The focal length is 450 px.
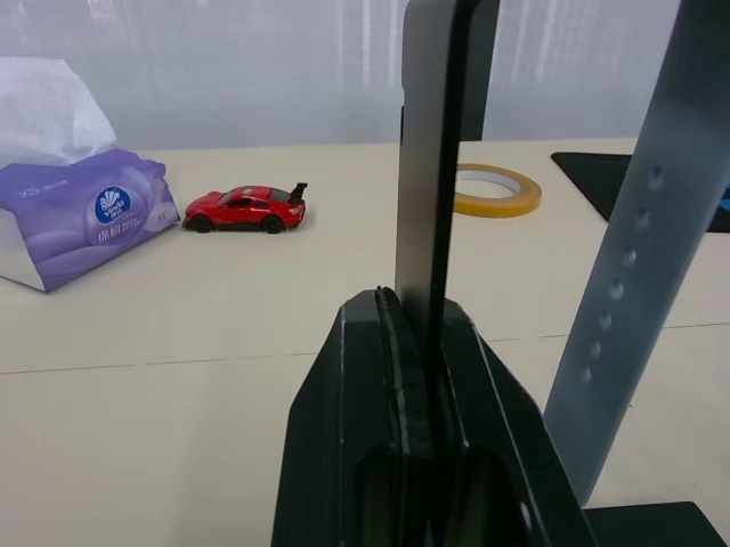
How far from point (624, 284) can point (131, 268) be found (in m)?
0.315

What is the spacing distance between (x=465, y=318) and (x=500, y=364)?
0.035 ft

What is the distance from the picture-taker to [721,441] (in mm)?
194

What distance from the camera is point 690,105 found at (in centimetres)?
8.4

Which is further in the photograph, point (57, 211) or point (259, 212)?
point (259, 212)

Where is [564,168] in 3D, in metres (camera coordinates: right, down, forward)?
(0.231, -0.120, 0.504)

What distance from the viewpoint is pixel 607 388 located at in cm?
10.8

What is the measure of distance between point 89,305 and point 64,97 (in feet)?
0.575

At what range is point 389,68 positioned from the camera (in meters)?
0.708

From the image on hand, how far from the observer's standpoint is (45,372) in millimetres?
234

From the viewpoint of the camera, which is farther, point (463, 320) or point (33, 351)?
point (33, 351)

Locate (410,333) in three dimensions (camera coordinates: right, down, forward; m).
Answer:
(0.008, 0.010, 0.073)

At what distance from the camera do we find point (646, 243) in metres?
0.098

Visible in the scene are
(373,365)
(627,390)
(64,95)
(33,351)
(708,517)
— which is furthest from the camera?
(64,95)

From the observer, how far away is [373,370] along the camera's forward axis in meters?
0.064

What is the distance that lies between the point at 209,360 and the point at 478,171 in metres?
0.350

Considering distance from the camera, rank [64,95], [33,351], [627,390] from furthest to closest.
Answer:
[64,95] > [33,351] > [627,390]

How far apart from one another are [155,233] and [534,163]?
0.419 meters

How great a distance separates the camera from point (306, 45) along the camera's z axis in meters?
0.677

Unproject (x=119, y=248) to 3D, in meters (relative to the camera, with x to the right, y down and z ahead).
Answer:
(-0.180, -0.018, 0.332)

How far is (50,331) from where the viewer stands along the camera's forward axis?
0.863 feet

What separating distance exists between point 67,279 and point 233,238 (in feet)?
0.388

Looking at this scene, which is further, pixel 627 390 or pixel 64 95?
pixel 64 95
